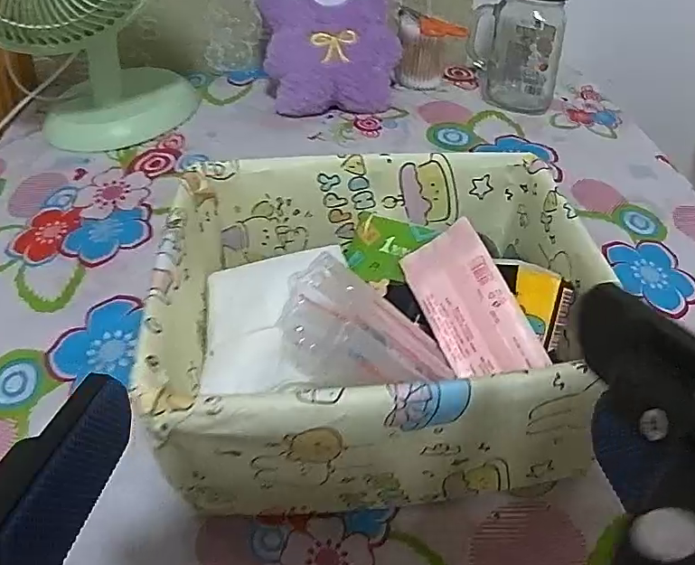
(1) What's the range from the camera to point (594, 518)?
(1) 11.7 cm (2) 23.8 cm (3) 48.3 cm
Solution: (2)
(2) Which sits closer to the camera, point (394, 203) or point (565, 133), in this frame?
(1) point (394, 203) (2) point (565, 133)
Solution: (1)
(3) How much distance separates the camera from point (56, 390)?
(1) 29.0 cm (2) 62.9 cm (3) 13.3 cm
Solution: (1)
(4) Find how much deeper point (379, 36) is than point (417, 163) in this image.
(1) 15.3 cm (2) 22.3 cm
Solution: (2)
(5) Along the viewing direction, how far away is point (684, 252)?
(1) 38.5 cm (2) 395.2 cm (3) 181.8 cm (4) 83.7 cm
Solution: (1)
